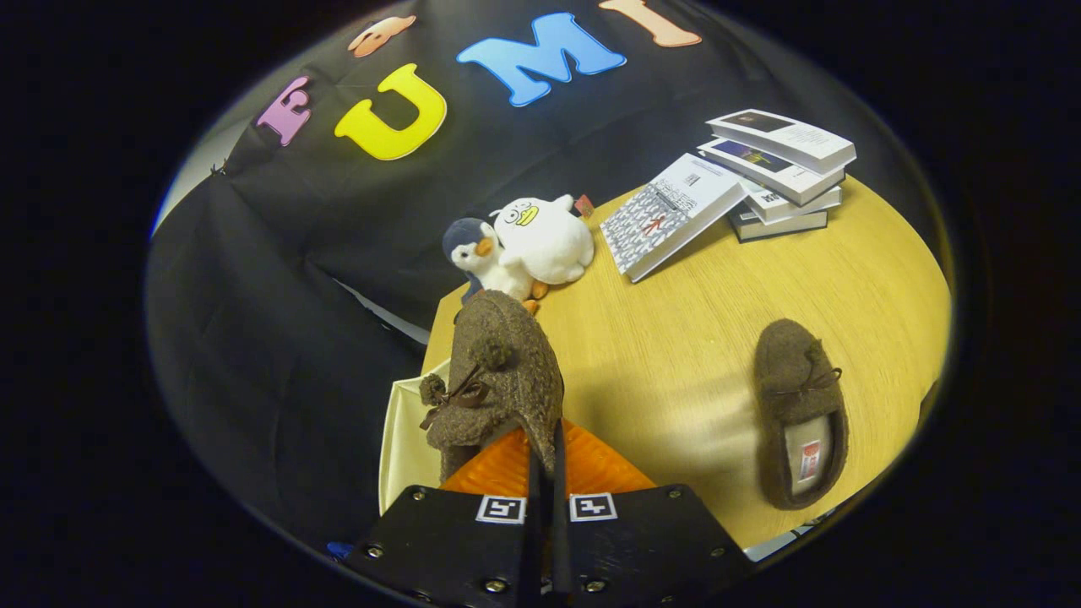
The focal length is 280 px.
[INFO] Euclidean the brown fuzzy shoe at (x=501, y=395)–the small penguin at (x=470, y=246): 377 millimetres
[INFO] the white plush at (x=545, y=237) width, estimated: 159 millimetres
